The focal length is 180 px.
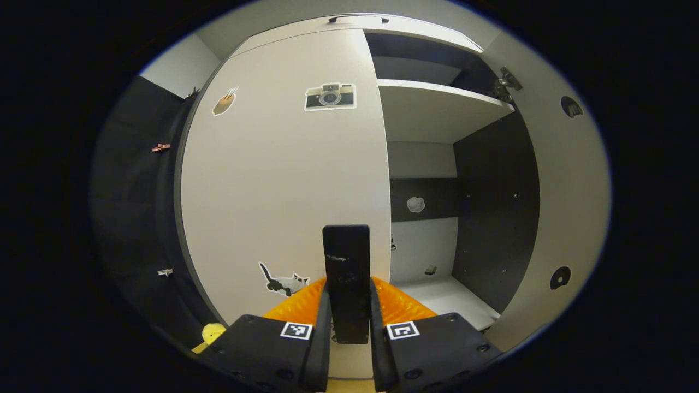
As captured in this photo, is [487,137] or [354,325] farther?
[487,137]

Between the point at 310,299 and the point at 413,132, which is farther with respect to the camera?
the point at 413,132

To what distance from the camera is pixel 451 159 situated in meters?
0.406

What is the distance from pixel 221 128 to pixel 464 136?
1.576ft

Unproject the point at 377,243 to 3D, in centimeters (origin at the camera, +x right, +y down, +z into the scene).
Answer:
(2.4, 4.1, 13.8)

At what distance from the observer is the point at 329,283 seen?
10.5 cm

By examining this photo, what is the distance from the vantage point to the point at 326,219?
0.143m

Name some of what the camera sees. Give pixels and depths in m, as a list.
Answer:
- white shelf [437,101]: 0.201 m
- small cup-like sticker [224,102]: 0.146 m
- cat sticker [281,281]: 0.147 m

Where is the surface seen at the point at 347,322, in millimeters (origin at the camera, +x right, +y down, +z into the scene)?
(-1, 106, 101)

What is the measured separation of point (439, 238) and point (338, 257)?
1.349 feet

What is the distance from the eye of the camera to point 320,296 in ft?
0.330

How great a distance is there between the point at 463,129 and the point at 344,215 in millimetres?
357

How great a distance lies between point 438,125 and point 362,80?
23.3 cm

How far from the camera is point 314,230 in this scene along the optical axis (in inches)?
5.64

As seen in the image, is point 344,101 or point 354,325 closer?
point 354,325

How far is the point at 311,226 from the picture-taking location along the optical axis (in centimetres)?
14.3

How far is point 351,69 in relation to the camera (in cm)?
14.0

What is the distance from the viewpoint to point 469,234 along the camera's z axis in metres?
0.347
